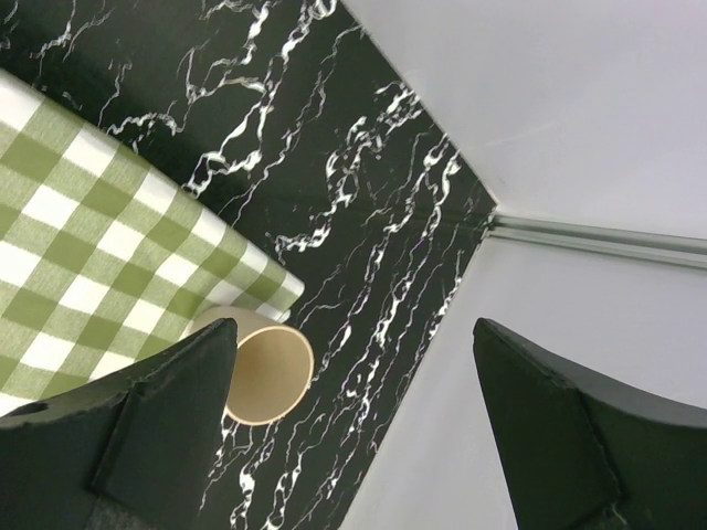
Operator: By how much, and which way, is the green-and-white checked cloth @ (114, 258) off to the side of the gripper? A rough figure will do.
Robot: Estimate: 18 cm left.
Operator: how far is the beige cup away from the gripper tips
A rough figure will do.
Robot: The beige cup is 24 cm away.
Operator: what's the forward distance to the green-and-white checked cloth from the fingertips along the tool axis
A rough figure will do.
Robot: Still 14 cm.
